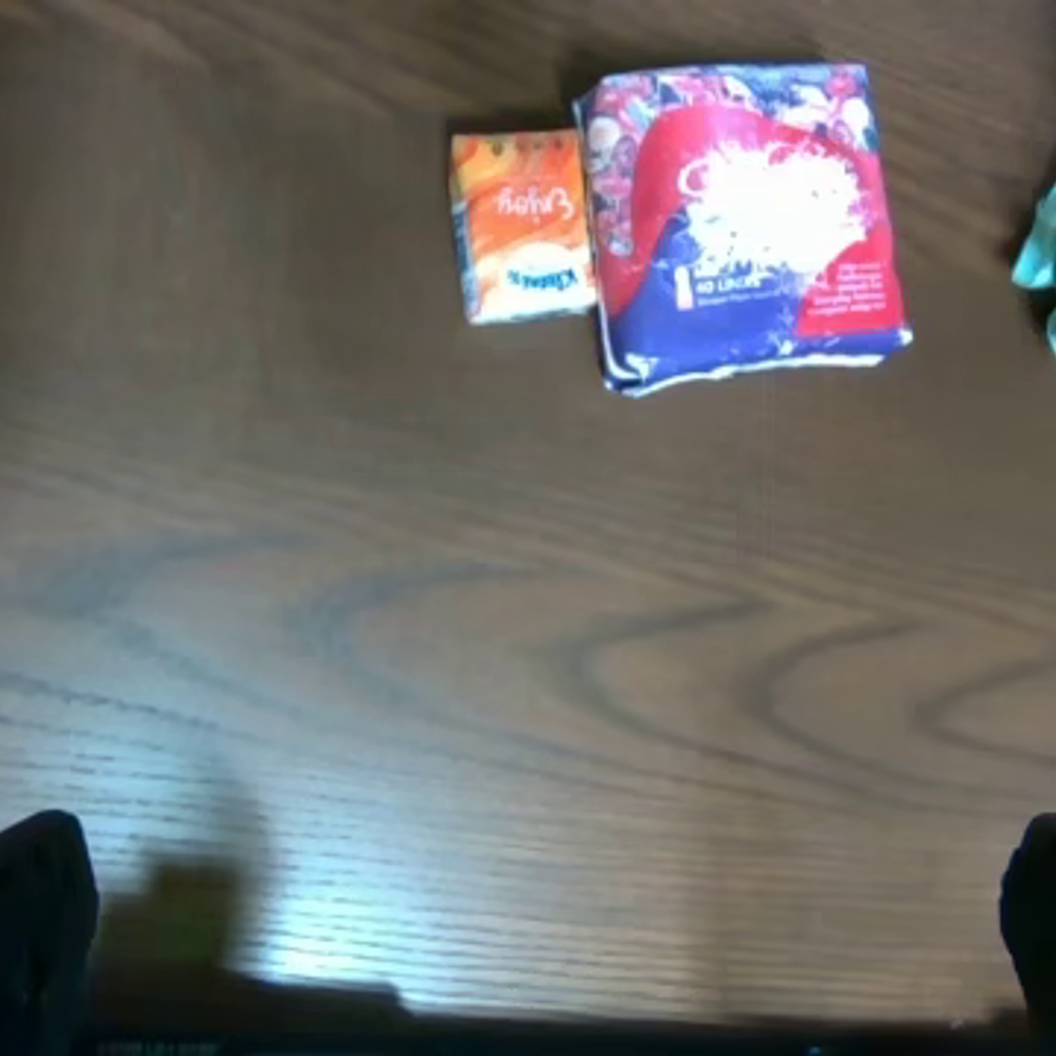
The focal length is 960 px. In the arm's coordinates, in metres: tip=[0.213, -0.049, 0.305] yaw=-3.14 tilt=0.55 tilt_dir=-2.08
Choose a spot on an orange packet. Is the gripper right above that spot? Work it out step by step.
Orange packet: pixel (517, 174)
Where the gripper would land: (323, 616)
Error right in the picture ≈ 0.072 m
Error up in the picture ≈ 0.182 m
Picture right, in the arm's axes = (cos(yaw), sin(yaw)) = (cos(-3.14), sin(-3.14)) = (-1.000, -0.002)
Picture up, in the arm's axes = (-sin(yaw), cos(yaw)) = (0.002, -1.000)
Move = error right × picture right + error up × picture up = 0.072 × (-1.000, -0.002) + 0.182 × (0.002, -1.000) = (-0.072, -0.182) m
Goal = tip + move = (0.213, -0.049) + (-0.072, -0.182) = (0.141, -0.231) m
Length of the move = √((-0.072)² + (-0.182)²) = 0.196 m
Lined up (within 0.02 m)? 0.196 ≥ 0.02, so no
